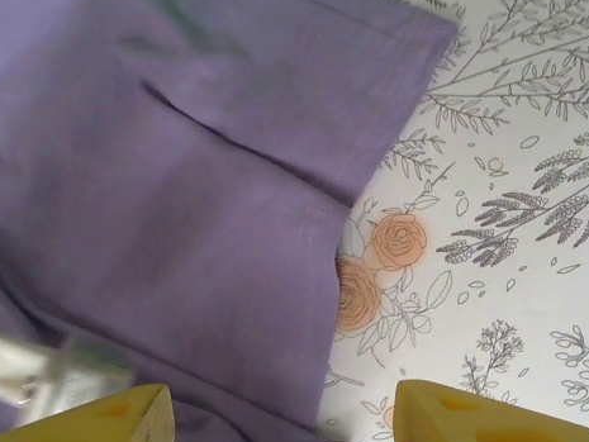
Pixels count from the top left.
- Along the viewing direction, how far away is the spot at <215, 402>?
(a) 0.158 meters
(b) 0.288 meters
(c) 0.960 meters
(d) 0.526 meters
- b
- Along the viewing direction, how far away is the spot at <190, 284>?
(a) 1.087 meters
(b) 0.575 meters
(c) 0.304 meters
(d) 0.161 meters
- c
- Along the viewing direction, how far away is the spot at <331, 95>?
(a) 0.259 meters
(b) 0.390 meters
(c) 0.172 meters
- a
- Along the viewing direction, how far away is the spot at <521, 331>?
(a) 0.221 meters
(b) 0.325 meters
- a
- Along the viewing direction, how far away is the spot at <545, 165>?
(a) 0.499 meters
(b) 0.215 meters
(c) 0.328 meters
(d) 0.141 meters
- b
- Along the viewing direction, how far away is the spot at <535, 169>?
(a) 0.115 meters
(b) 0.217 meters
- b
